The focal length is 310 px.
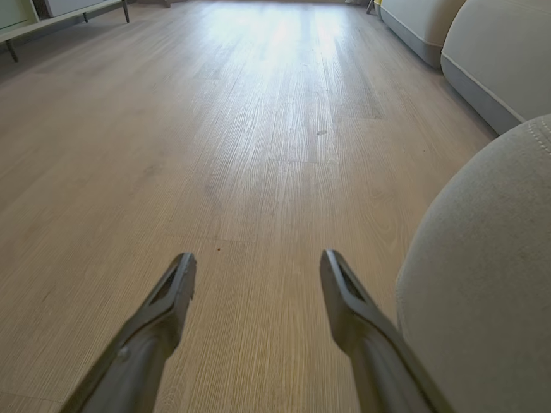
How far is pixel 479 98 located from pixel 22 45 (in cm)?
223.2

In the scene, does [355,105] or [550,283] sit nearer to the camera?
[550,283]

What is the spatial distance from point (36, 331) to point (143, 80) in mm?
1087

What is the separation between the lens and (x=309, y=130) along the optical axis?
950 millimetres

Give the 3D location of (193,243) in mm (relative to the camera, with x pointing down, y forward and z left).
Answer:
(71, 583, 157)

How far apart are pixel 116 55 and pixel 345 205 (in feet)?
4.82

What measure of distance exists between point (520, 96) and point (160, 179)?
2.959 feet

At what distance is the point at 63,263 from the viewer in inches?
20.90

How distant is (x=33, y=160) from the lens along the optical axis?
0.78 m

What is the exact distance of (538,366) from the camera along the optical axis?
0.554ft

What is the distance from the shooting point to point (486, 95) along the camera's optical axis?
94.3cm

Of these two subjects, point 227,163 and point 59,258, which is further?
point 227,163

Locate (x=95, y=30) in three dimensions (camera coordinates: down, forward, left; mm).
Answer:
(-1145, 1931, 1165)

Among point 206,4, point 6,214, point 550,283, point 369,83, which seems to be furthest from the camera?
point 206,4

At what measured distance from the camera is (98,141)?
862 mm

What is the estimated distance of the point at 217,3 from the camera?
2773 mm

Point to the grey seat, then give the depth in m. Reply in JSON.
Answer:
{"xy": [533, 268], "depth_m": 0.188}

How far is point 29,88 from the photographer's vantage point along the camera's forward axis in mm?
1156
